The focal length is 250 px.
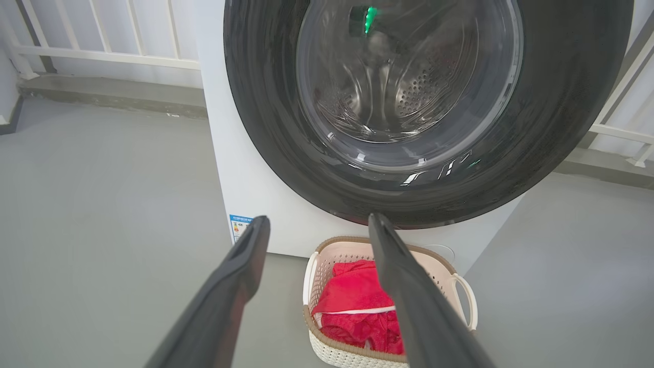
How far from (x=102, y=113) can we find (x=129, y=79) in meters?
0.252

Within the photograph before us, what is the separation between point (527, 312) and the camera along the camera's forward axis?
59.0 centimetres

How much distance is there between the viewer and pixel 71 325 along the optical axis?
0.471 metres

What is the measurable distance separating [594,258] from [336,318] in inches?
35.33

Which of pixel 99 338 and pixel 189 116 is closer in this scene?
pixel 99 338

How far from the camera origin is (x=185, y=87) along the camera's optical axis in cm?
134.9

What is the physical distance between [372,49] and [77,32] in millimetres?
1648

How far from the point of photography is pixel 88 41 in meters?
1.207

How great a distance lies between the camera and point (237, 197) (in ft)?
1.795

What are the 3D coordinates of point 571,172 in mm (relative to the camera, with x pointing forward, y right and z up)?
(1280, 1294, 35)

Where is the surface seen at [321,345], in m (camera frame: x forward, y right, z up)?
(0.382, -0.009, -0.256)

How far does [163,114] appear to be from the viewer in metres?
1.287

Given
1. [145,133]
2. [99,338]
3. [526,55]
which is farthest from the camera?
[145,133]

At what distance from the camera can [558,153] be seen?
0.335 metres

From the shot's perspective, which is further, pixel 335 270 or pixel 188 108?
pixel 188 108

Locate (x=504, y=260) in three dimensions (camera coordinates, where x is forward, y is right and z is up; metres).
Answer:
(0.726, 0.520, -0.242)

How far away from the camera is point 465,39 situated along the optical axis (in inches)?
14.47

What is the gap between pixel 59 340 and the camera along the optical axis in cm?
44.7

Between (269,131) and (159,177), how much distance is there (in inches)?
26.79

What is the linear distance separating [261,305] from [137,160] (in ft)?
2.583

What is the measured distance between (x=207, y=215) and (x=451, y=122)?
690 mm

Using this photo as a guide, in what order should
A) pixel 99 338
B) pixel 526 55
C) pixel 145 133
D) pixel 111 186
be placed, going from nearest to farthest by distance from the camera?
pixel 526 55 < pixel 99 338 < pixel 111 186 < pixel 145 133
